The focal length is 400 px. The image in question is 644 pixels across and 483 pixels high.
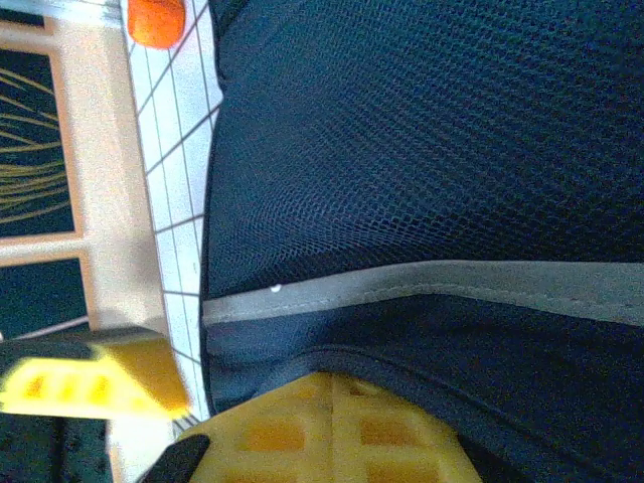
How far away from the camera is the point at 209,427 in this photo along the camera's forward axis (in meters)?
0.07

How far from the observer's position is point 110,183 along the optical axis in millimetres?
709

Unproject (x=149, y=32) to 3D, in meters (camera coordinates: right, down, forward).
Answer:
(-0.188, -0.232, 0.429)

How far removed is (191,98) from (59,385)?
0.39 metres

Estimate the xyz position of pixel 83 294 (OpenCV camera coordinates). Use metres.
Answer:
(-0.411, 0.084, 0.678)

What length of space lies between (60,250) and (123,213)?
11.6 cm

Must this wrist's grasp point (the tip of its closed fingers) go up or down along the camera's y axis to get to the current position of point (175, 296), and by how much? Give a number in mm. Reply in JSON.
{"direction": "down", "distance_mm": 45}

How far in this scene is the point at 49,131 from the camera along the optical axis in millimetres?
664

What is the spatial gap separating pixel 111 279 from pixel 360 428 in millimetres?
743

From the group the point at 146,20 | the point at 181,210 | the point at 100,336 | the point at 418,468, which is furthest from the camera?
the point at 181,210

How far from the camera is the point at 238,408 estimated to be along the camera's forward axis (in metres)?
0.07

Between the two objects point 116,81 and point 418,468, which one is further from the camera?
point 116,81

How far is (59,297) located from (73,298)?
0.02 meters

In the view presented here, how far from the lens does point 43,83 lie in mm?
664

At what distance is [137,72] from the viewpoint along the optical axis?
0.64 m

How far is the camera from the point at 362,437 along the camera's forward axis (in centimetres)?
6.5

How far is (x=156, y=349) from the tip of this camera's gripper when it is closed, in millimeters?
94

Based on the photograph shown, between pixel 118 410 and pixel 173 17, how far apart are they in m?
0.43

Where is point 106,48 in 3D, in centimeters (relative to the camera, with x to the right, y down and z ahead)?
(-39.4, -36.0, 72.0)

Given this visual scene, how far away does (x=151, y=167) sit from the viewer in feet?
2.09

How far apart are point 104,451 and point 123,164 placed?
2.091 ft

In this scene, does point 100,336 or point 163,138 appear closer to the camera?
point 100,336

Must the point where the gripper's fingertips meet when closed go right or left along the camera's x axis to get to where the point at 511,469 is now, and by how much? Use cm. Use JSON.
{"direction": "right", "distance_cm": 2.4}

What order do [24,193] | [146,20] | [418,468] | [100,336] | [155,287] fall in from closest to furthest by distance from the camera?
[418,468]
[100,336]
[146,20]
[24,193]
[155,287]

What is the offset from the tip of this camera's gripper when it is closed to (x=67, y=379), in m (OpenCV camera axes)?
(-0.095, 0.015, 0.051)

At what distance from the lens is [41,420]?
171 millimetres

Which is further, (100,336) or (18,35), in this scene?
(18,35)
